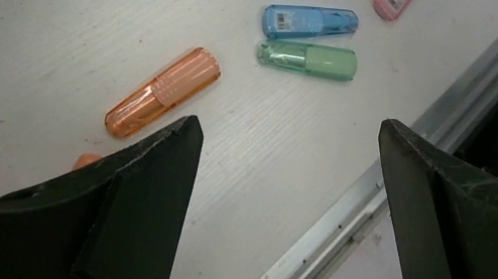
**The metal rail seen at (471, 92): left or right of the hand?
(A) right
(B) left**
A

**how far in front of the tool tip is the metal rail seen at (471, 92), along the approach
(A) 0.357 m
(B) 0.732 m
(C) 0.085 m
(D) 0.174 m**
D

